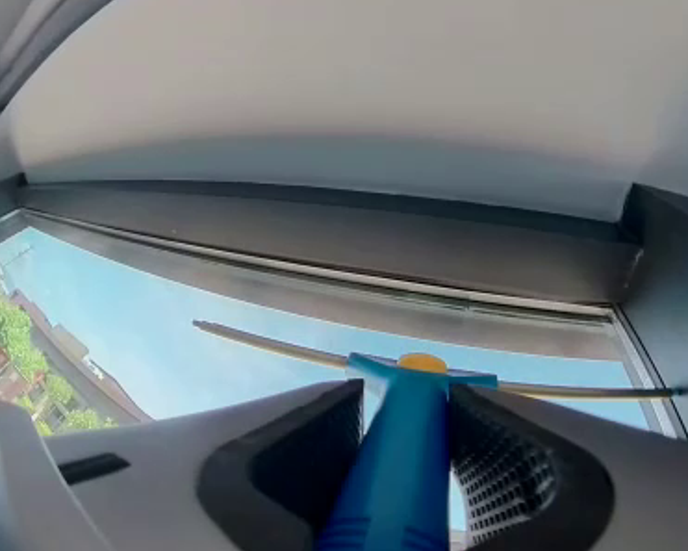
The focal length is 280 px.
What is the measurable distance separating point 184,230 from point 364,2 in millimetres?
329

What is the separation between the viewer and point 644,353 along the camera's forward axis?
0.456ft

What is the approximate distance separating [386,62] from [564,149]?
176 millimetres

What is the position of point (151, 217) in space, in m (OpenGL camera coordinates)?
(-0.282, 0.076, -0.379)

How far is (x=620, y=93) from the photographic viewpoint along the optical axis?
0.428 ft

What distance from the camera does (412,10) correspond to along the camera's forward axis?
169 mm

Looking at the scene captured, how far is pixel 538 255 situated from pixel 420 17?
8.98 inches

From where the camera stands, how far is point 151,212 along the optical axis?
37.4 cm

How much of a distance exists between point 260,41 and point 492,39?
0.222 m

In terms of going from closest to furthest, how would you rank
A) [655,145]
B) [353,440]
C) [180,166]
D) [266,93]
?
[353,440]
[655,145]
[266,93]
[180,166]

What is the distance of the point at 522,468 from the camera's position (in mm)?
57

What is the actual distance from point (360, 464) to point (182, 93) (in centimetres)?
41.5

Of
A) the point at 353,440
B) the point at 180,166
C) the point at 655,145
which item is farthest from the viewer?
the point at 180,166

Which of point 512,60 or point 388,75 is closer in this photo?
point 512,60

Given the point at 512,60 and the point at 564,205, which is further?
the point at 564,205

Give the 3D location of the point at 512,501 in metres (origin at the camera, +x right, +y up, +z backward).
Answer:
(0.043, -0.066, -0.059)

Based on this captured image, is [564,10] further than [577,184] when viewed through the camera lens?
No

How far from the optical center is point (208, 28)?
24.2 centimetres

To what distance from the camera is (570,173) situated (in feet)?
0.611

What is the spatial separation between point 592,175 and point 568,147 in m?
0.036

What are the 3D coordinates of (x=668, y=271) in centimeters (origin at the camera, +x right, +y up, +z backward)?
(23.2, -0.4, -12.1)

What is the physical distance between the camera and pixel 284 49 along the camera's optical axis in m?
0.228

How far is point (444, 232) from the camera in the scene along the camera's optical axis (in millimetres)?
225
